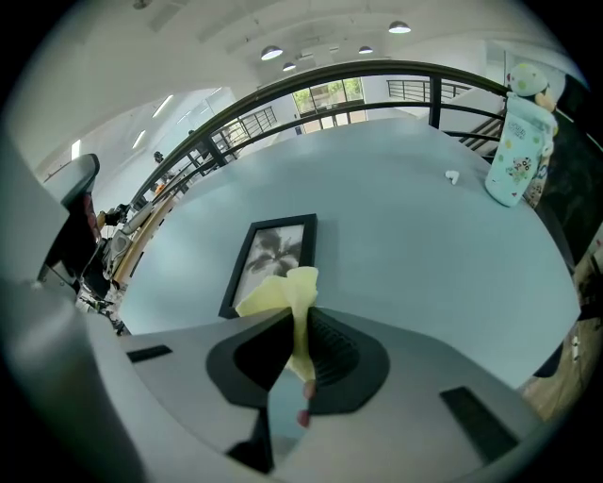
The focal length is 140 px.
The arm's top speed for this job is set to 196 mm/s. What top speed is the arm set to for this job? 196 mm/s
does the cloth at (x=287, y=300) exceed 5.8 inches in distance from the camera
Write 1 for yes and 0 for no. 0
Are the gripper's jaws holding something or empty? The jaws are closed on a pale yellow item.
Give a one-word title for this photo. Workspace
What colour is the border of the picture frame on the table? The picture frame's border is black.
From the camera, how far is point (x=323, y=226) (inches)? 8.3 inches.
